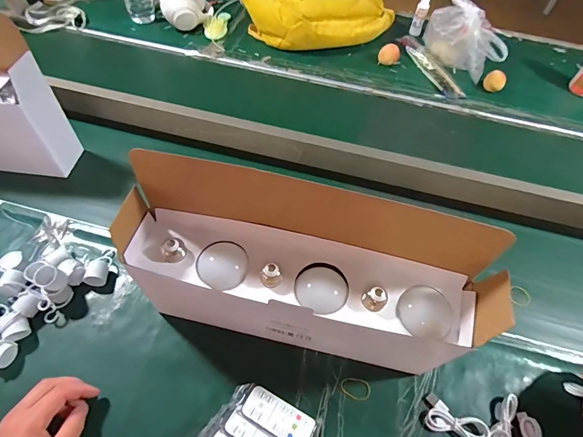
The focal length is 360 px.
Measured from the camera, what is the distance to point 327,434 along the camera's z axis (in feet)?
1.41

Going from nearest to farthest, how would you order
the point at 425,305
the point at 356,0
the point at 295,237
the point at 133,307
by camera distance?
1. the point at 425,305
2. the point at 295,237
3. the point at 133,307
4. the point at 356,0

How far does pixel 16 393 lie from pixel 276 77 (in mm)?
763

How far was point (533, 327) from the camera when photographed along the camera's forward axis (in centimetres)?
63.9

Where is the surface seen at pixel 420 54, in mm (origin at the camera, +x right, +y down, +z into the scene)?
(332, -422, 925)

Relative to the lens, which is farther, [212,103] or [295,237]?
[212,103]

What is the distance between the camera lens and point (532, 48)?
100.6cm

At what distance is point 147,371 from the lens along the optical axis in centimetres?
45.6

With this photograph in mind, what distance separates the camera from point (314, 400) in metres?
0.45

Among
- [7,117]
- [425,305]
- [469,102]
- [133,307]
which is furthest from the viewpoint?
[469,102]

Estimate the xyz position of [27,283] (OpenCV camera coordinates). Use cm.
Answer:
(-37.0, 9.1, 50.2)

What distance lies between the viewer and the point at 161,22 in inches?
37.46

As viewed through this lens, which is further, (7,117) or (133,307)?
(7,117)

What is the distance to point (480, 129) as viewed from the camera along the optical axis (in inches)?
31.54

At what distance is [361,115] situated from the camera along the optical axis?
0.84 meters

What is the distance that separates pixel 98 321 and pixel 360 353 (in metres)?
0.35

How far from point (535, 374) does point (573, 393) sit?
1.77 inches

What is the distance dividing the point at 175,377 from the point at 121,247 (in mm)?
193

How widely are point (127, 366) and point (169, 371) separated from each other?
5.5 centimetres

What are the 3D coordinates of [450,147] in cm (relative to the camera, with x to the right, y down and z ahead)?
(35.5, -15.9, 80.0)

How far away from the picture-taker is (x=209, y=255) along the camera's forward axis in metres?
0.41

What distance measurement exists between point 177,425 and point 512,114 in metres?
0.90
